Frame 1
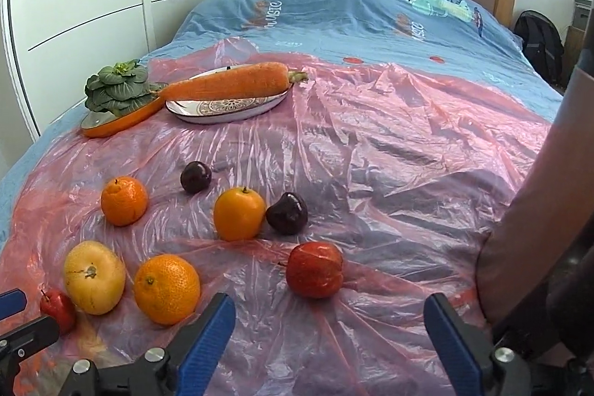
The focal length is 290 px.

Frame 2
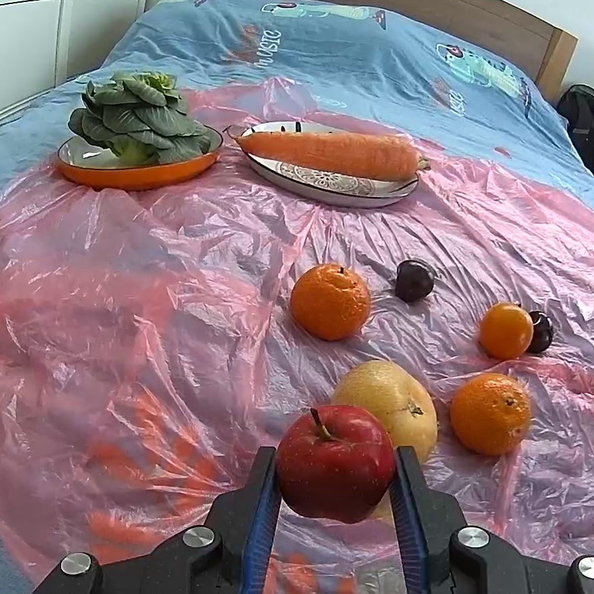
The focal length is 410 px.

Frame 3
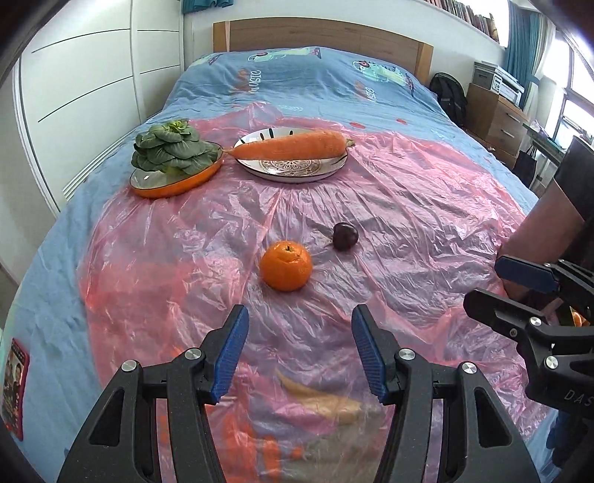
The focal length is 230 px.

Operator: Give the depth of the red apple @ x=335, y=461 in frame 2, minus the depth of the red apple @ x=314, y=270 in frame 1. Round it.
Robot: -6 cm
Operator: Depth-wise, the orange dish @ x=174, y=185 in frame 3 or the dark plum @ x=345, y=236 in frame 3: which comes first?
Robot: the dark plum
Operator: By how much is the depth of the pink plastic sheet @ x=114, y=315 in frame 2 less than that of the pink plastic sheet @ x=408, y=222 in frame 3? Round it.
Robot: 7 cm
